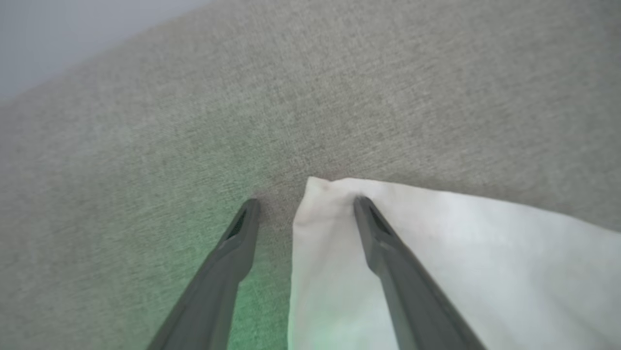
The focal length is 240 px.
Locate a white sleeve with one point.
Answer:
(461, 253)

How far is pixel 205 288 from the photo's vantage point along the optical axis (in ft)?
0.208

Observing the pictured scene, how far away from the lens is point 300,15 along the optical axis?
130 mm

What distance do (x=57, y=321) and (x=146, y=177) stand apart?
9.8 centimetres

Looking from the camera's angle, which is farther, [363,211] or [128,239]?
[128,239]

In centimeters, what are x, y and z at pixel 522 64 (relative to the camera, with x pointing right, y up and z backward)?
(11.5, 5.5, -12.3)

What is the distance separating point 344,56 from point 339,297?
11.9 centimetres

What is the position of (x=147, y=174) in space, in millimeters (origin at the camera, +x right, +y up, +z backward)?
(-86, -4, -125)

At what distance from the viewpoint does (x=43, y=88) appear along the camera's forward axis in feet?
0.438

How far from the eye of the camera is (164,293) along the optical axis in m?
0.120

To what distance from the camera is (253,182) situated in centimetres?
12.2

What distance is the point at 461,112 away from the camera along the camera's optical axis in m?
0.121

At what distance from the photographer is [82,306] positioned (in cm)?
12.3

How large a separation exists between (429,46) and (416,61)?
11mm

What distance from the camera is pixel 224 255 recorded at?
74mm

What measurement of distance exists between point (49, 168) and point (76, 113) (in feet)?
0.115

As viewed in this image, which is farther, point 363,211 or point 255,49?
point 255,49
